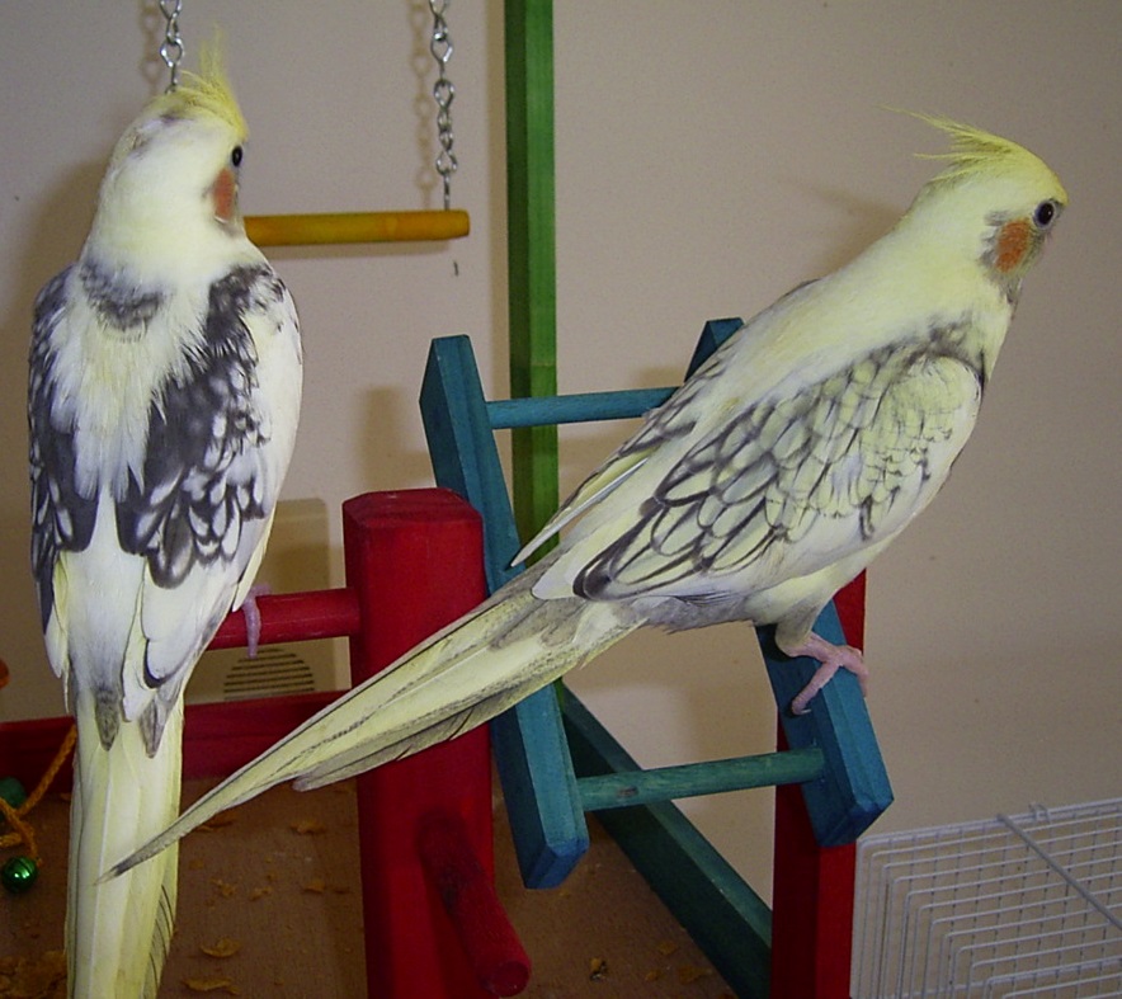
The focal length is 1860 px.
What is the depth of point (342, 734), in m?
0.459
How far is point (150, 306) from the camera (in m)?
0.520
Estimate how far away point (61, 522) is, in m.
0.508
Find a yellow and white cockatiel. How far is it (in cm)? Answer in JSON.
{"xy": [732, 477], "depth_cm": 49.3}
